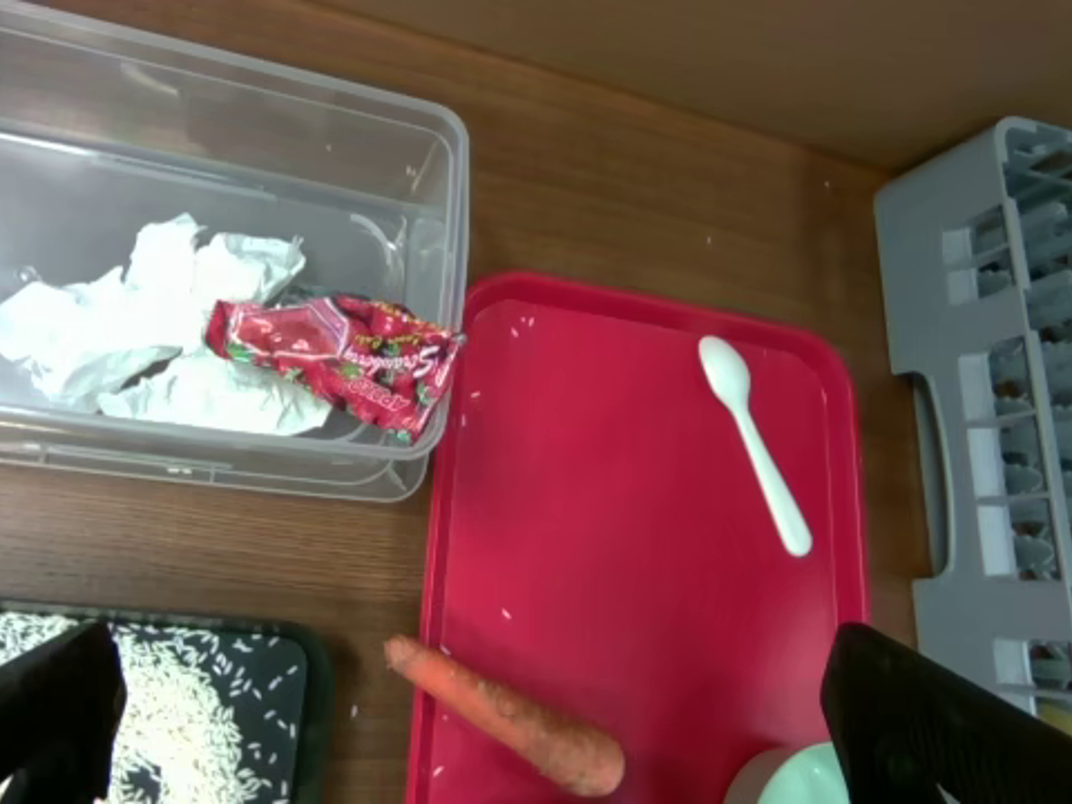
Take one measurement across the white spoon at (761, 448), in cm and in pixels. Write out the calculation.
Physical span ≈ 15.5 cm
Opposite edges: (711, 339), (808, 549)
Span in pixels = sqrt((808 - 711)^2 + (549 - 339)^2) = 231 px
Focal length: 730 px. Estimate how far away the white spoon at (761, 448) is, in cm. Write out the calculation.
Depth = focal length * physical span / span in pixels = 730 * 15.5 / 231 = 49.0 cm
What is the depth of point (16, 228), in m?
0.395
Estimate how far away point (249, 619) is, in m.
0.382
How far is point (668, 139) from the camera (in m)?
0.541
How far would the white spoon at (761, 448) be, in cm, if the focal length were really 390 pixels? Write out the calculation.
Depth = focal length * physical span / span in pixels = 390 * 15.5 / 231 = 26.2 cm
